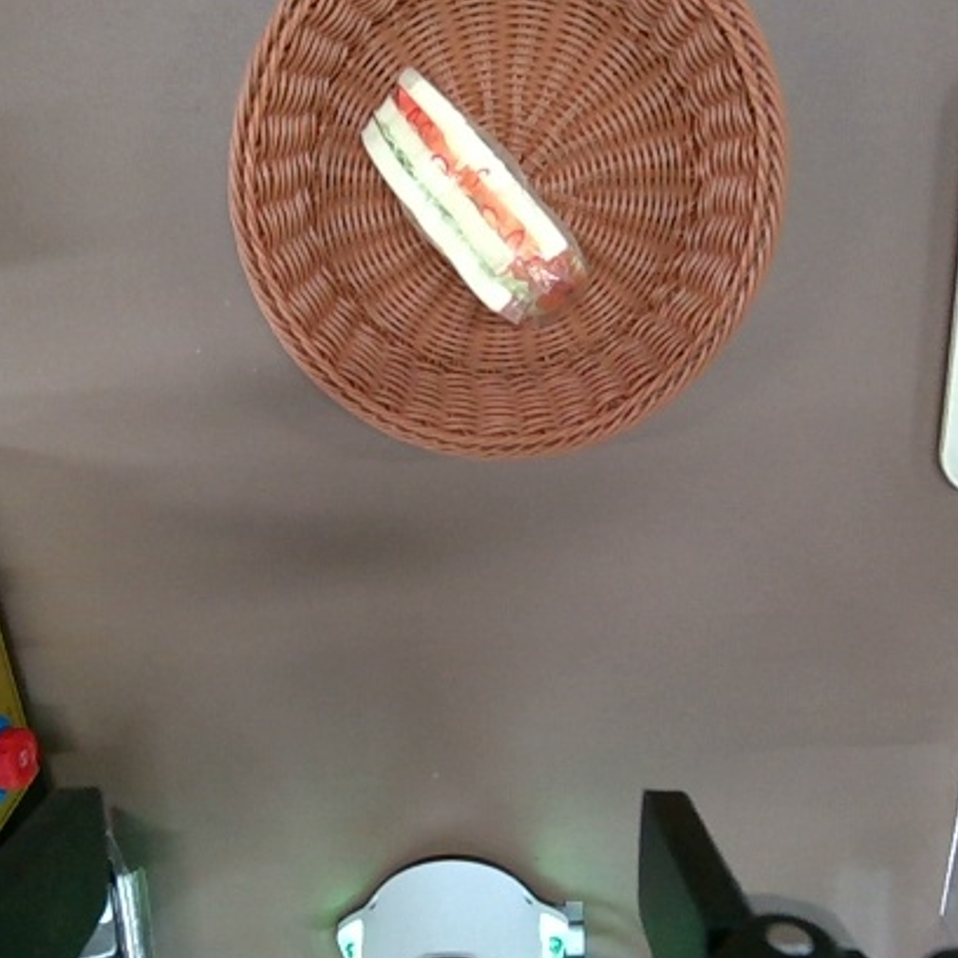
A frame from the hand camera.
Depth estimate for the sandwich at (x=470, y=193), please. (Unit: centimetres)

roughly 44cm

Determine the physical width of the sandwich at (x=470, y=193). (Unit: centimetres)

roughly 5cm

